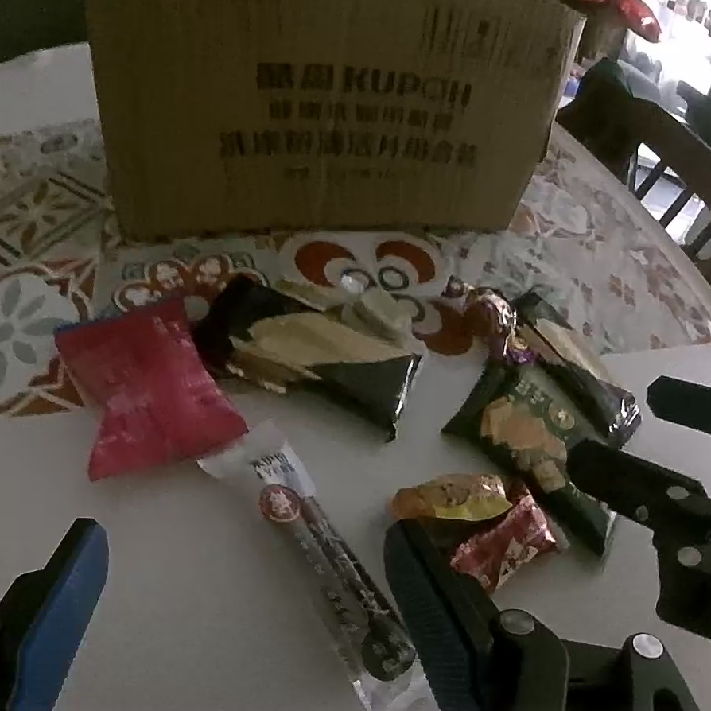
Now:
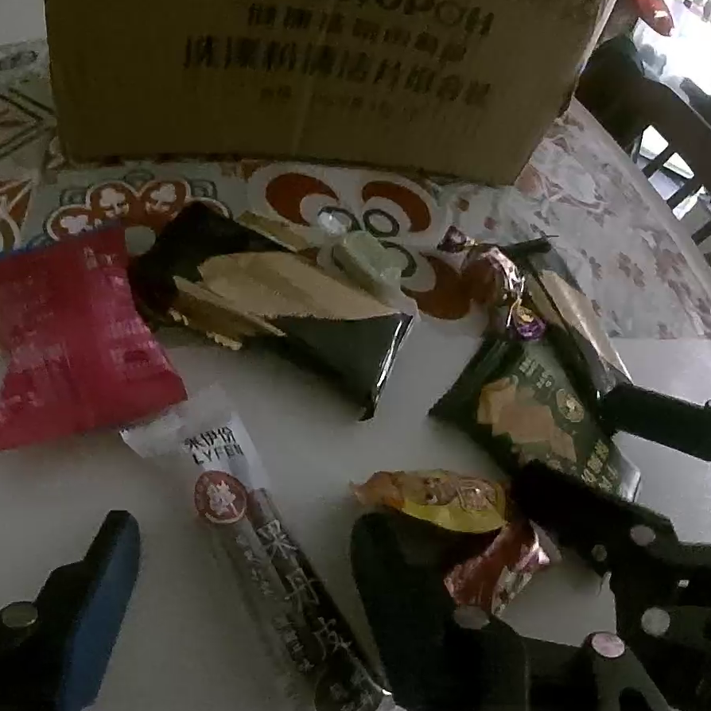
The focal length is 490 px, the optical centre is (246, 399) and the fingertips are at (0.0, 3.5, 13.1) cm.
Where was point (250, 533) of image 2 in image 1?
[304, 529]
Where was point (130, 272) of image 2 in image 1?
[193, 335]
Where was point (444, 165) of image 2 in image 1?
[445, 219]
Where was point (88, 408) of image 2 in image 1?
[171, 442]
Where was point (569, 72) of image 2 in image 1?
[543, 122]
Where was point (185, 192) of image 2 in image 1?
[228, 265]
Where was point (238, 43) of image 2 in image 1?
[262, 135]
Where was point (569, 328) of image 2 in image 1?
[559, 355]
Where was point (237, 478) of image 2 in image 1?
[291, 488]
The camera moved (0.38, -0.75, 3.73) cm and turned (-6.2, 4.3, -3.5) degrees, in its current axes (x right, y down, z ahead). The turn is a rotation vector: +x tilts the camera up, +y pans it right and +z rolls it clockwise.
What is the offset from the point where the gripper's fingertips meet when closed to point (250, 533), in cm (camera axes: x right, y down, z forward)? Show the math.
Same point in image 1: (304, 529)
Lens distortion: small
Corrected for the turn = (304, 529) rotated by (6.2, -4.3, 3.5) degrees = (260, 475)
Disparity in y = 475 - 533 = -58 px
Pixels from centre = 475 - 399 = 76 px
Depth = (focal length * move down - pixels from centre * move ahead) / disparity = (490 * (-0.75) - 76 * 3.73) / (-58) = (-367.5 - 283.48) / (-58) = -650.98 / (-58) = 11.2 cm
Right of the camera = (x - centre x) * depth / focal length = (250 - 246) * 11.2 / 490 = 0.1 cm
Down from the camera = (y - centre y) * depth / focal length = (533 - 399) * 11.2 / 490 = 3.1 cm
From the fingertips = (right, down, depth) - fingertips = (0.1, 3.1, 11.2) - (0.0, 3.5, 13.1) = (0.1, -0.4, -1.9) cm
Between the fingers? yes
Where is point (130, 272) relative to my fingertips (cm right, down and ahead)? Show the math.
Same point in image 1: (193, 335)
Lens distortion: too large to triangulate
Depth by eye: about 14.5 cm
Right of the camera: about -3.6 cm
Down from the camera: about -3.9 cm
From the fingertips = (right, down, depth) - fingertips = (-3.6, -3.9, 14.5) - (0.0, 3.5, 13.1) = (-3.6, -7.4, 1.4) cm
Between the fingers? no
